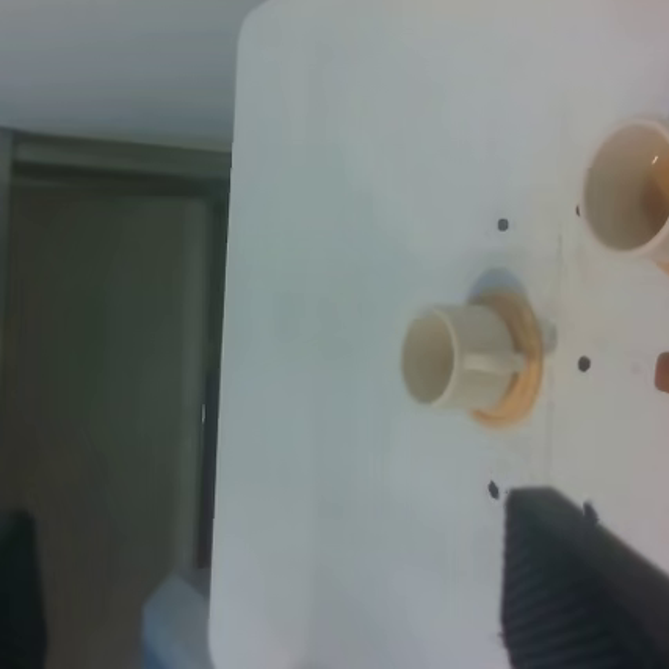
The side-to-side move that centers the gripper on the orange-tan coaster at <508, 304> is 14.7 cm to the right.
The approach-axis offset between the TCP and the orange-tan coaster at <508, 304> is 34.4 cm.
